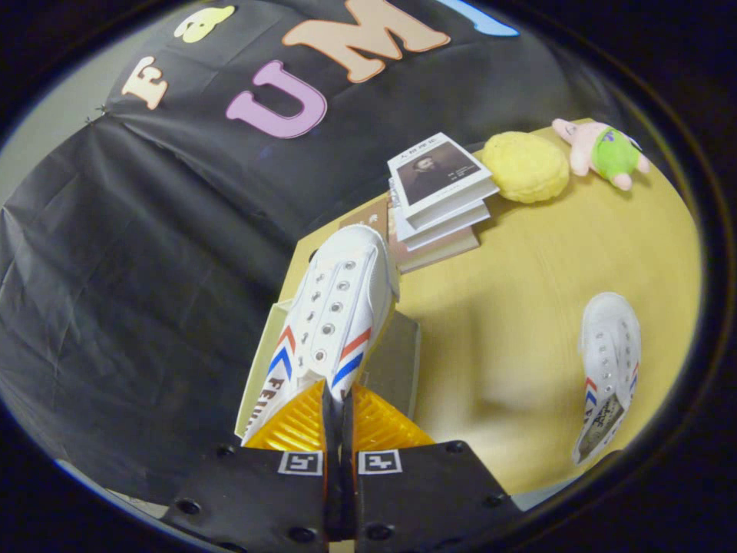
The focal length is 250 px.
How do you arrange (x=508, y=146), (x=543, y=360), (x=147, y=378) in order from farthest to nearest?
(x=147, y=378)
(x=508, y=146)
(x=543, y=360)

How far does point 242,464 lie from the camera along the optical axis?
0.165 feet

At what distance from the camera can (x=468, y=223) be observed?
393mm

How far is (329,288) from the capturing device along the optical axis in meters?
0.163

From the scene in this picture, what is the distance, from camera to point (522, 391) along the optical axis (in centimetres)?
23.8

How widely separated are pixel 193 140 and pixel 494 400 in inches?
48.78

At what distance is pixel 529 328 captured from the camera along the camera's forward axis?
0.280 metres

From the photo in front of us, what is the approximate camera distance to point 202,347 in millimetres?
694

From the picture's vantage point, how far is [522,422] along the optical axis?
21.1cm

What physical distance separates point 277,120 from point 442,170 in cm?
59.5

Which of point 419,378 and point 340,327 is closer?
point 340,327

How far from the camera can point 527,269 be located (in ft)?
1.071

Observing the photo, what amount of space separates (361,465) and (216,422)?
90.1cm

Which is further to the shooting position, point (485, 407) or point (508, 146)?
point (508, 146)

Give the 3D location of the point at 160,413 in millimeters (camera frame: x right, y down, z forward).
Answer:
(-651, 504, 472)

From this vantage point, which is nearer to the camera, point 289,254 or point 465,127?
point 465,127

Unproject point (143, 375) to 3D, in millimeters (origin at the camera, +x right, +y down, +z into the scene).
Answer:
(-695, 353, 488)

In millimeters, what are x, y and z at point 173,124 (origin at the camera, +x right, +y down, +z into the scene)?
(-746, -727, 586)

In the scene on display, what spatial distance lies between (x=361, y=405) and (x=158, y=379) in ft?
2.731

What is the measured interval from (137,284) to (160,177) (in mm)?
517

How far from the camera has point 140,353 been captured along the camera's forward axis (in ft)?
1.676

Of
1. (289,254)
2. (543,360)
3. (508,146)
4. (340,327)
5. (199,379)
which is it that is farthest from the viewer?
(289,254)

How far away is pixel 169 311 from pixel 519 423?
37.61 inches
